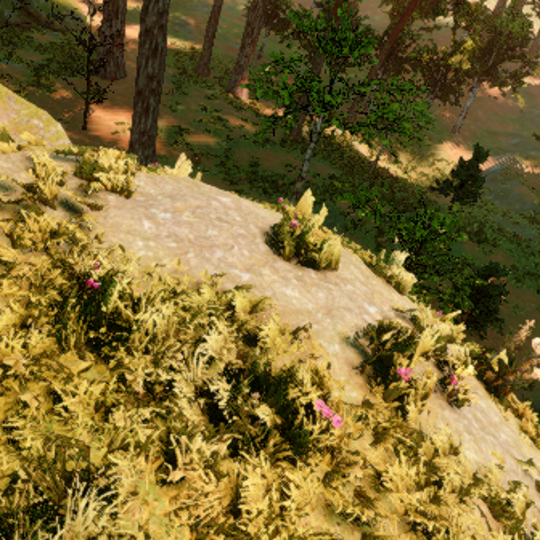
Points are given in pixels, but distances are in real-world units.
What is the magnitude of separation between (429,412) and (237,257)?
1951mm

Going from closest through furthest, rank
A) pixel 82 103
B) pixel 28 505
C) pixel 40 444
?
1. pixel 28 505
2. pixel 40 444
3. pixel 82 103

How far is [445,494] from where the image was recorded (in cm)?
337

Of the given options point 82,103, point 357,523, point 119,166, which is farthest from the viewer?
point 82,103

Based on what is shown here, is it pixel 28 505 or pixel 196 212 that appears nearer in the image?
pixel 28 505

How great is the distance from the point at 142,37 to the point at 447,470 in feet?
57.3

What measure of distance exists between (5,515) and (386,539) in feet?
6.43

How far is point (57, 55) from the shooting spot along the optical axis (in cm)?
2711

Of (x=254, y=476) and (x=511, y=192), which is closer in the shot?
(x=254, y=476)

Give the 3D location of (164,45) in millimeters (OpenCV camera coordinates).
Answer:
(-3567, -7685, 17550)

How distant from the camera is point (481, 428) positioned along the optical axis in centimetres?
429

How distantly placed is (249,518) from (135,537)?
56 centimetres

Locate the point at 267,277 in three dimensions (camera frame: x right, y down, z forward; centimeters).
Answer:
(-1, 5, 429)

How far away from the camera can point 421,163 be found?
36.7m

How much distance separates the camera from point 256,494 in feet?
9.00

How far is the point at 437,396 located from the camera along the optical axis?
421 cm

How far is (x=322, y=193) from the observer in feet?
73.3

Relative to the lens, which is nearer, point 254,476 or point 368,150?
point 254,476

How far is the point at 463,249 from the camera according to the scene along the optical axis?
21.5 m

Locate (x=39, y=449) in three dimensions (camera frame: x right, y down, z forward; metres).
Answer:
(-1.09, 0.85, 2.52)

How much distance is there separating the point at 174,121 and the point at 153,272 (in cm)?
2179

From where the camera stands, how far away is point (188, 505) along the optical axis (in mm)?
2639

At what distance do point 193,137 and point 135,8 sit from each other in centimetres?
2403
